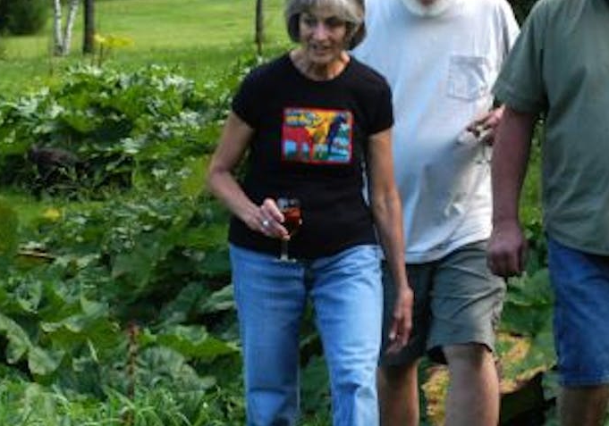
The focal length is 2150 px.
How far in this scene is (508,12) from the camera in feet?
23.7

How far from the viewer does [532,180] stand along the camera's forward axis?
15.8 m

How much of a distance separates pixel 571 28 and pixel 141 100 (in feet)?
39.3

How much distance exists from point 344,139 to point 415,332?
94cm

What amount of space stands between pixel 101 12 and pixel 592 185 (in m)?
63.3

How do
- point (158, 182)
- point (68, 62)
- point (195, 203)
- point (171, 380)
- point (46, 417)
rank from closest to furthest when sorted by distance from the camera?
point (46, 417), point (171, 380), point (195, 203), point (158, 182), point (68, 62)

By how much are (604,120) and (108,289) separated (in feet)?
13.8

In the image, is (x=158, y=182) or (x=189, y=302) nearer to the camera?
(x=189, y=302)

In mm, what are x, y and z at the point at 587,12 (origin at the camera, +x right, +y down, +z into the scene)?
(893, -631, 6727)

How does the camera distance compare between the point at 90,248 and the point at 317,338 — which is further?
the point at 90,248

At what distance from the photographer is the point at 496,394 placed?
23.7 feet

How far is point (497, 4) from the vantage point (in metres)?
7.18

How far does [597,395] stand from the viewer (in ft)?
22.6

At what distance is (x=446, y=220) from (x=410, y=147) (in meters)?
0.27

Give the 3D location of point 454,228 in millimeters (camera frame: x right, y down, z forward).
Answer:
(498, 51, 7112)

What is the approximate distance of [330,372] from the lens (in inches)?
259

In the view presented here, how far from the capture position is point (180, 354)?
824 cm

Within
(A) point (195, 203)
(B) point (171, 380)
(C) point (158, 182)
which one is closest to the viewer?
(B) point (171, 380)

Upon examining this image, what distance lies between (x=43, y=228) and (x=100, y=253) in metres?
2.08

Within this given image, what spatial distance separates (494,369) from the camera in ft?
23.6

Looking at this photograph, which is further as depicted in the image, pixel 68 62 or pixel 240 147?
pixel 68 62

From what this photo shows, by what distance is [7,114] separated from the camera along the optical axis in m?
20.1

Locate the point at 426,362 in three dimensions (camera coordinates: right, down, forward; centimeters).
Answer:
(50, 62, 890)
